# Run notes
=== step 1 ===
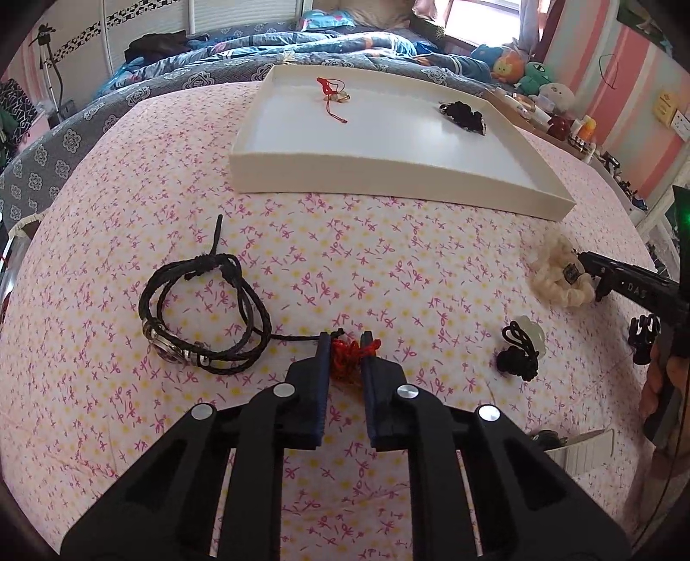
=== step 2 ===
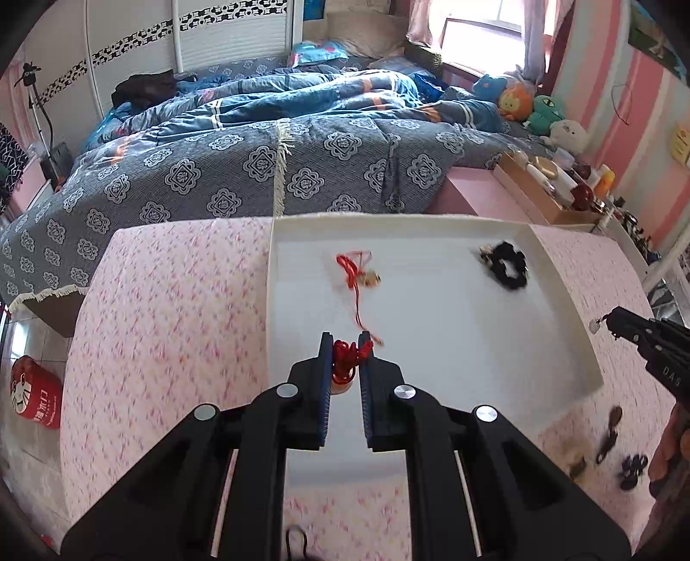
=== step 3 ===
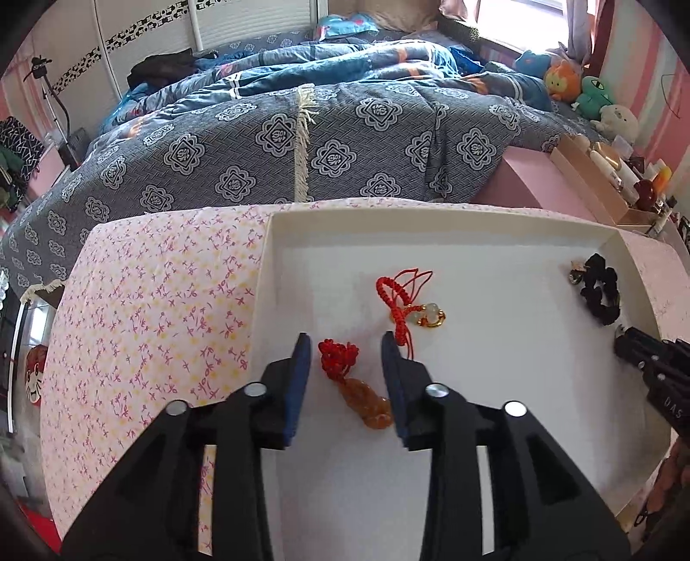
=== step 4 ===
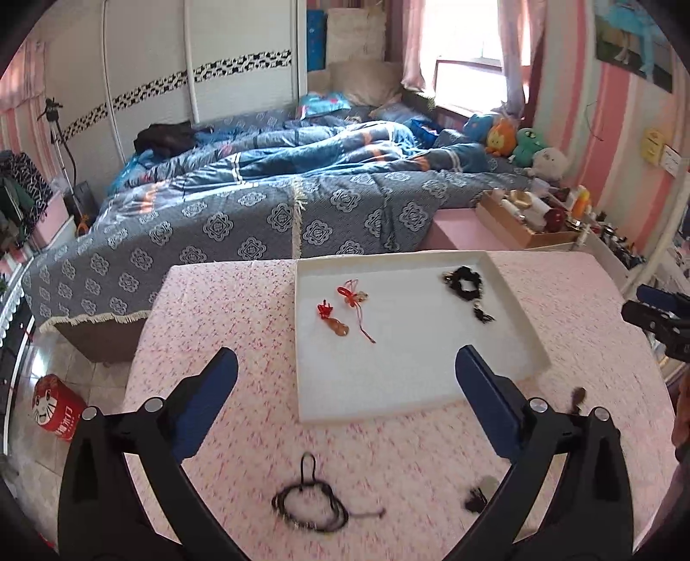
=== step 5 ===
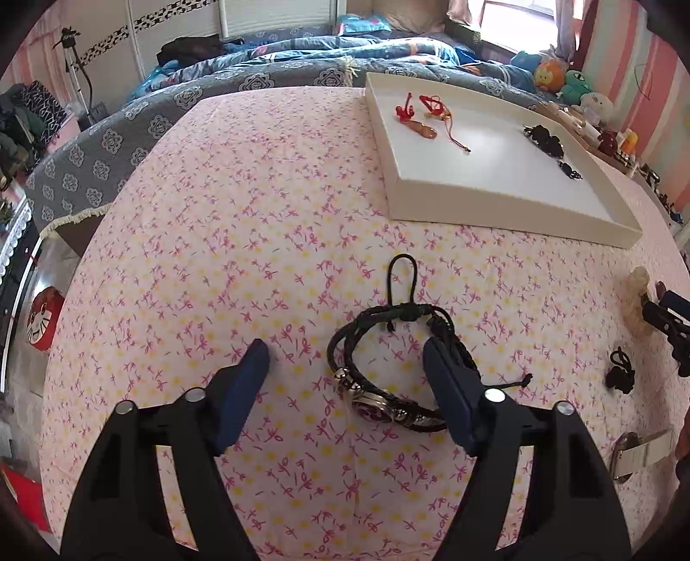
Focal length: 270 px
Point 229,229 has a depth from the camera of 6.4in.
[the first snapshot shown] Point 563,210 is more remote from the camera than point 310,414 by 5.4in.
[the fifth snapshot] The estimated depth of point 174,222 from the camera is 6.5in.
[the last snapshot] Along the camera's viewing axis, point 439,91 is 10.9in out.
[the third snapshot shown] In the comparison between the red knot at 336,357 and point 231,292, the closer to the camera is the red knot at 336,357.
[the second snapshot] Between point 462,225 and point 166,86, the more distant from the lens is point 166,86.
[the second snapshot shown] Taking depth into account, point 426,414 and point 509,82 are 59.9in apart.
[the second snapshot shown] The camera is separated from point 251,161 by 19.0in.
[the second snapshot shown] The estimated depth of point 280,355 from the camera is 8.1in.
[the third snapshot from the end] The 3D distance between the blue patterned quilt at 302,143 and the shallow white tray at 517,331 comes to 15.9in.
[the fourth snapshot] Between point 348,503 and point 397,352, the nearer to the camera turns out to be point 348,503.
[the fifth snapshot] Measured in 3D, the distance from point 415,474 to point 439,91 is 15.5in.
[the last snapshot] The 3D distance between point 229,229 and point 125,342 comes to 4.0in.
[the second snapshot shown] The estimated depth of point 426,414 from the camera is 2.5in.
